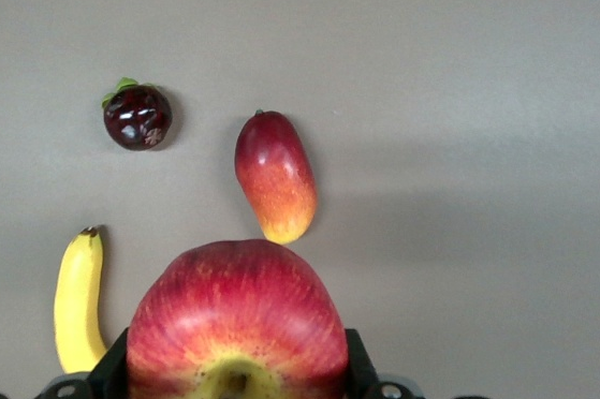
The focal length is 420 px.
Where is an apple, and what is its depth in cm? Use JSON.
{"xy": [237, 354], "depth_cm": 11.3}
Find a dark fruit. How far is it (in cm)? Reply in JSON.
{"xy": [137, 113], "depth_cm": 36.0}
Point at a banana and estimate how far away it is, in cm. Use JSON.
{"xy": [81, 345], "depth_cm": 40.6}
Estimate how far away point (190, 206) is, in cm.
42.2
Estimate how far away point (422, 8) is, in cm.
39.4
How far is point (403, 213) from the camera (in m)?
0.420
